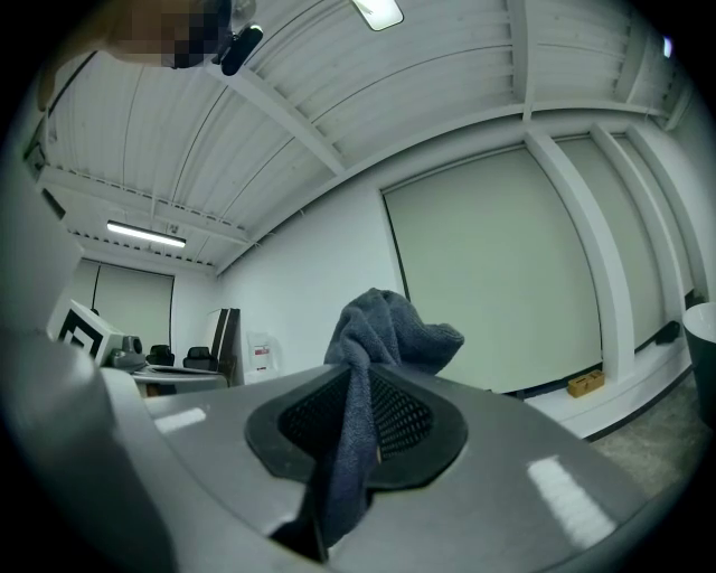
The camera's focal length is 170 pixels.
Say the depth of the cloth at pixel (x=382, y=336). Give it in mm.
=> 109
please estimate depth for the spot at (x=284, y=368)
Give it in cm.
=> 164.9
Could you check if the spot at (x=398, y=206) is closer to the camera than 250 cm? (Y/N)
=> Y
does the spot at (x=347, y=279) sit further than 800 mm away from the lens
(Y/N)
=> Y
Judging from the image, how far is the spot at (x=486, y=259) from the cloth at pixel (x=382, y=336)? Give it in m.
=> 1.337
